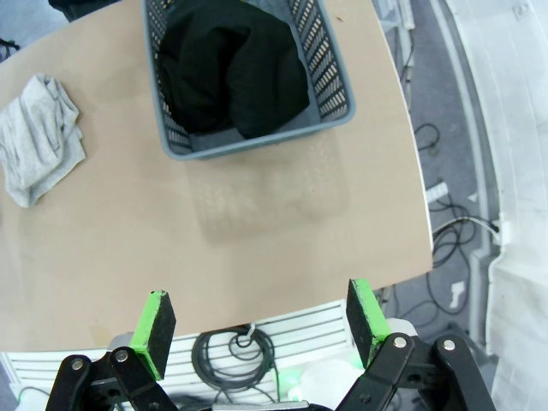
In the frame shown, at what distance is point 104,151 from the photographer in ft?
1.439

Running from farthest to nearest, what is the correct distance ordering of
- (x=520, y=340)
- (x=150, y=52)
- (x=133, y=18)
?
(x=520, y=340) > (x=133, y=18) > (x=150, y=52)

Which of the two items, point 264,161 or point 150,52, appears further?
point 264,161

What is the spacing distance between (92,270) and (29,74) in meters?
0.392

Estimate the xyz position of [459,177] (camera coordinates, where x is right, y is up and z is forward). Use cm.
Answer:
(94.8, 18.5, 139.5)

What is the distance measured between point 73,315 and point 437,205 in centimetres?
152.1

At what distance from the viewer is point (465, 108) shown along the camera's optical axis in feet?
4.472

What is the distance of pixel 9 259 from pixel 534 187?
1841mm

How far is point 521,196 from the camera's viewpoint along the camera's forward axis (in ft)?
3.853

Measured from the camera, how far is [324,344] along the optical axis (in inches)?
25.25

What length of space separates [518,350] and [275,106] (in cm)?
174.8

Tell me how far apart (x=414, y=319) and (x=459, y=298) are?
0.297m

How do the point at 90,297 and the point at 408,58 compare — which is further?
the point at 408,58

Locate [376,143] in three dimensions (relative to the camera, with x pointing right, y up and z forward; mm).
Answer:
(161, 111, 466)

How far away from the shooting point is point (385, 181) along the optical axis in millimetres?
473

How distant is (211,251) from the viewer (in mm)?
464

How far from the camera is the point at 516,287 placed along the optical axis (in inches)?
46.93

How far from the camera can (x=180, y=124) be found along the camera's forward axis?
1.181 feet

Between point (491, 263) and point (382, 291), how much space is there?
672 mm

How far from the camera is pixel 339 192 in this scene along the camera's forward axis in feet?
1.540

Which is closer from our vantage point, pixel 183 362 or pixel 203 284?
pixel 203 284

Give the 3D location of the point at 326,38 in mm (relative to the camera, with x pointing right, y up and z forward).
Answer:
(65, 213, 336)

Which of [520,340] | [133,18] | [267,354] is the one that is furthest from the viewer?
[520,340]
